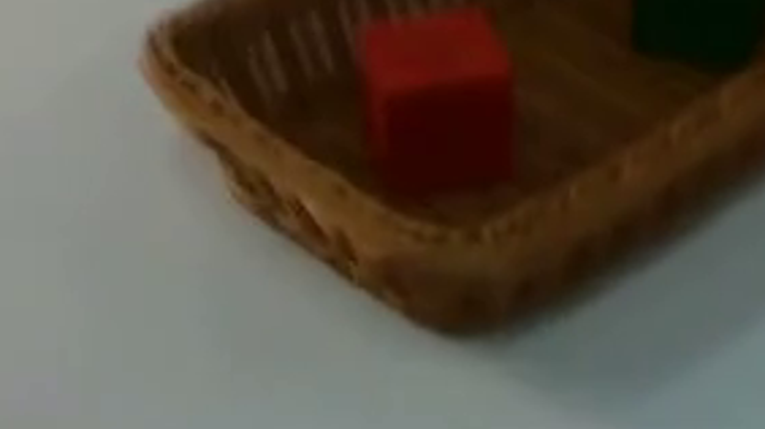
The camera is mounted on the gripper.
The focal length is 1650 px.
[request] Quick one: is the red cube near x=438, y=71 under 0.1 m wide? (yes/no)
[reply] yes
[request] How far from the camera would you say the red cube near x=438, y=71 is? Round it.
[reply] Looks like 60 cm.
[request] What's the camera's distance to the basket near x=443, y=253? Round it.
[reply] About 52 cm from the camera.
